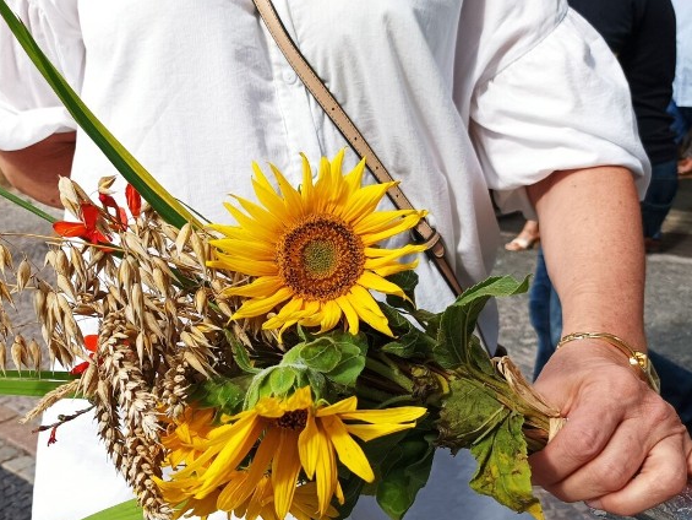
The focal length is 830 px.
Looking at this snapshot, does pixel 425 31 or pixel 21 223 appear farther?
pixel 21 223

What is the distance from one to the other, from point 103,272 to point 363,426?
0.86 ft

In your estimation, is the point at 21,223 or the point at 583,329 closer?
the point at 583,329

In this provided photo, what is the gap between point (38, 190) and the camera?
1.48 metres

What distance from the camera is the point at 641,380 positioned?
2.95 ft

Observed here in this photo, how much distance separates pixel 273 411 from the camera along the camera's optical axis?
2.10 ft

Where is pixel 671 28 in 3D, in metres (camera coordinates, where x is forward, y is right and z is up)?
(3.69, 1.41, 1.00)

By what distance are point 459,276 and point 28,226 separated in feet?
22.8

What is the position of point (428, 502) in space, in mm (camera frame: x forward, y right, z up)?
(1249, 123, -364)

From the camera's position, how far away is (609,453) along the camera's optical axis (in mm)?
809

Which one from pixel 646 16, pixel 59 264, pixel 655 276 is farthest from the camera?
pixel 655 276

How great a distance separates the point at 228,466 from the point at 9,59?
1027mm

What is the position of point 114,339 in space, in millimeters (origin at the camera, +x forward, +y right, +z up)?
(640, -181, -62)

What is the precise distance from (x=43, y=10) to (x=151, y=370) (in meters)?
0.82

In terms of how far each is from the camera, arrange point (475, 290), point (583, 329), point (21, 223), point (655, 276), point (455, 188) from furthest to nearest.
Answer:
1. point (21, 223)
2. point (655, 276)
3. point (455, 188)
4. point (583, 329)
5. point (475, 290)

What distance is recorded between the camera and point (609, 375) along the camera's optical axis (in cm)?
86

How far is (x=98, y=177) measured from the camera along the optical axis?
1.15m

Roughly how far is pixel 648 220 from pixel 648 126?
0.90m

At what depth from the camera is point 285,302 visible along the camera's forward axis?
2.39ft

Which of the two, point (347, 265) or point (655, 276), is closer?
point (347, 265)

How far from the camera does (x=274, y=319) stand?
700mm

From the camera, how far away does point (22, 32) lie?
0.69m

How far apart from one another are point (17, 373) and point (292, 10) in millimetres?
626
